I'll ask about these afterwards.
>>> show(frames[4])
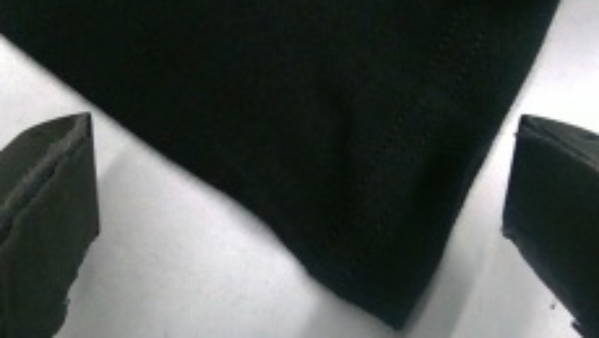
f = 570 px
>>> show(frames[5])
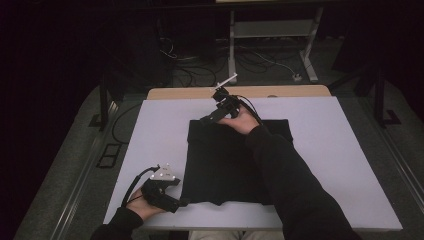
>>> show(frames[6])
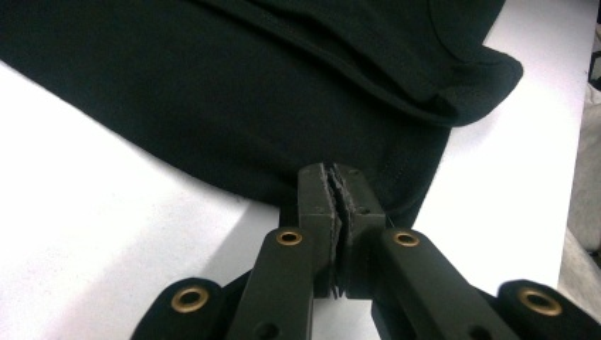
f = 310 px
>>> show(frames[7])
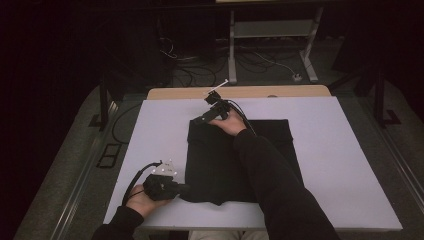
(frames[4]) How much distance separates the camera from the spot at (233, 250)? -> about 4.2 inches
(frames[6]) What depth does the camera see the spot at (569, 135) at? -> about 6.3 inches
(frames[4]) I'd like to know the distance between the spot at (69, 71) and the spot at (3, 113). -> about 0.6 inches
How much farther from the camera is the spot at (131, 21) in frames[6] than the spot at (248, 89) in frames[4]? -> 1.1 inches
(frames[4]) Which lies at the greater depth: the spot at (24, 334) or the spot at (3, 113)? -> the spot at (3, 113)
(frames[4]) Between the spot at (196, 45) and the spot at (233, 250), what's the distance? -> about 1.7 inches
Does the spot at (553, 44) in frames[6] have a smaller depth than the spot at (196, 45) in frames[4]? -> no
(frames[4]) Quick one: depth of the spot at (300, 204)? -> about 4.3 inches
